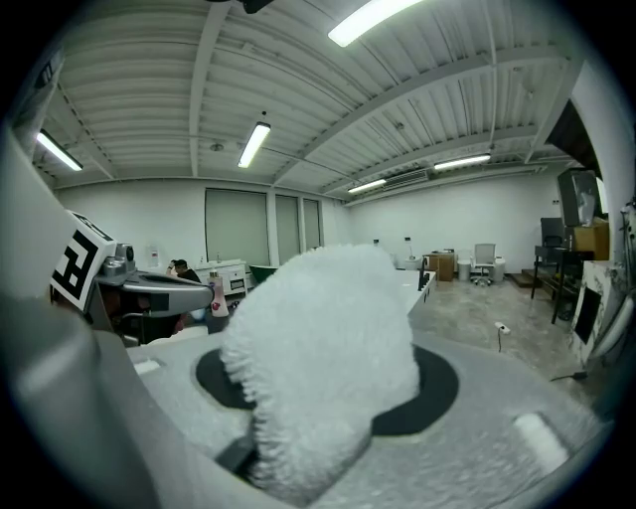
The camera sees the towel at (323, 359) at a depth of 5 centimeters.
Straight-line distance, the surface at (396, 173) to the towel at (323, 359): 461 centimeters.
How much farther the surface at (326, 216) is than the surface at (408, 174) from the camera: 182 centimeters.
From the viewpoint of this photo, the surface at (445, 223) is 338 centimeters away.
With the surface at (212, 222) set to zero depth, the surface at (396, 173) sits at 64 centimeters.
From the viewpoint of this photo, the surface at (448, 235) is 336 centimeters away.
